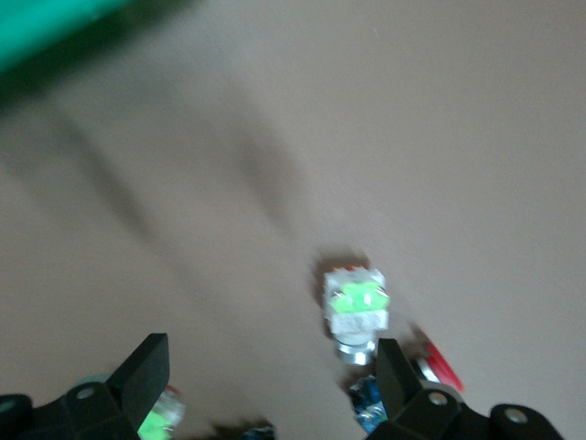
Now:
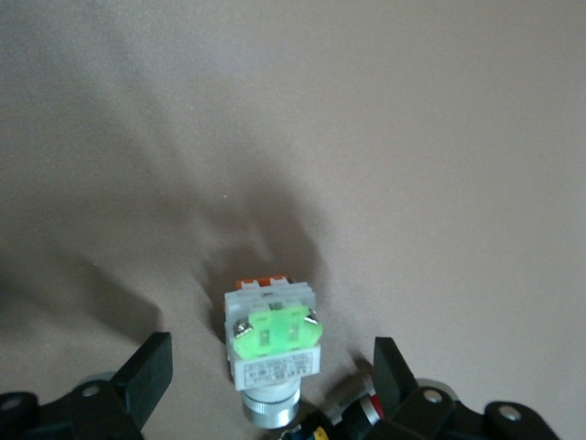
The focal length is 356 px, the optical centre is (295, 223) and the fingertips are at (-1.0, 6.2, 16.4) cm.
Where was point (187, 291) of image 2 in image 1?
[300, 272]
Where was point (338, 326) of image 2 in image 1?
[400, 304]
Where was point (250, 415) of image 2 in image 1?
[339, 354]
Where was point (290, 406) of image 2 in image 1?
[365, 351]
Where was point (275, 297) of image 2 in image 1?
[356, 277]
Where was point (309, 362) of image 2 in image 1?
[378, 320]
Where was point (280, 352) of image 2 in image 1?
[360, 310]
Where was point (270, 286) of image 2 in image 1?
[353, 271]
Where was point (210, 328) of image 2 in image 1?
[313, 298]
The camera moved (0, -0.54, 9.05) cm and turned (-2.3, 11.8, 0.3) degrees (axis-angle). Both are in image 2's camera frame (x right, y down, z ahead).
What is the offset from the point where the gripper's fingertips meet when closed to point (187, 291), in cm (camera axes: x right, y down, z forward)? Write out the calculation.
Match in image 1: (300, 272)
Lens distortion: small
Corrected for the turn = (300, 272) rotated by (2.3, -11.8, -0.3) degrees = (226, 258)
Parallax in x = 226 - 187 = 39 px
Pixels from centre = 226 - 295 = -69 px
Depth = (focal length × move right - pixels from centre × move ahead) / parallax = (356 × 0 - (-69) × 9.05) / 39 = (0 - (-624.45)) / 39 = 624.45 / 39 = 16.0 cm
Right of the camera = (x - centre x) × depth / focal length = (187 - 295) × 16.0 / 356 = -4.9 cm
Down from the camera = (y - centre y) × depth / focal length = (291 - 223) × 16.0 / 356 = 3.1 cm
From the fingertips = (right, down, depth) - fingertips = (-4.9, 3.1, 16.0) - (-1.0, 6.2, 16.4) = (-3.9, -3.1, -0.4) cm
Between the fingers? no
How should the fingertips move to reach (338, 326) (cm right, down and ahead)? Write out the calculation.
Match in image 1: (400, 304)
Lens distortion: small
Corrected for the turn = (400, 304) rotated by (2.3, -11.8, -0.3) degrees = (324, 286)
Parallax in y = 286 - 326 = -40 px
Pixels from centre = 286 - 223 = 63 px
Depth = (focal length × move down - pixels from centre × move ahead) / parallax = (356 × (-0.54) - 63 × 9.05) / (-40) = (-192.24 - 570.15) / (-40) = -762.39 / (-40) = 19.1 cm
Right of the camera = (x - centre x) × depth / focal length = (338 - 295) × 19.1 / 356 = 2.3 cm
Down from the camera = (y - centre y) × depth / focal length = (326 - 223) × 19.1 / 356 = 5.5 cm
From the fingertips = (right, down, depth) - fingertips = (2.3, 5.5, 19.1) - (-1.0, 6.2, 16.4) = (3.3, -0.7, 2.7) cm
Between the fingers? no
